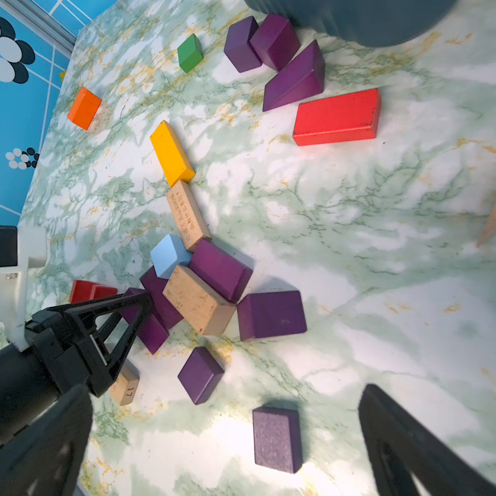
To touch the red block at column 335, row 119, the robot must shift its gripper 8.7 centimeters to the right, 7.2 centimeters up and 16.3 centimeters forward.
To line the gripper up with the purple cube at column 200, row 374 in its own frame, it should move 1.5 centimeters to the left and 10.3 centimeters down.
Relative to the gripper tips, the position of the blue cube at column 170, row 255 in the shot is higher.
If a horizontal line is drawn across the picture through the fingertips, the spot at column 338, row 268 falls above it.
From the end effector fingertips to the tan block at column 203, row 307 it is 12.8 centimeters.
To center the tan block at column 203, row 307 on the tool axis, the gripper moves 1.3 centimeters to the left and 5.5 centimeters down.
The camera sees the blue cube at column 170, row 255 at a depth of 25.7 centimeters.
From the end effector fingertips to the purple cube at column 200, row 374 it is 14.0 centimeters.
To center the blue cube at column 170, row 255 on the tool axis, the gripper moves 4.5 centimeters to the left and 3.7 centimeters down.
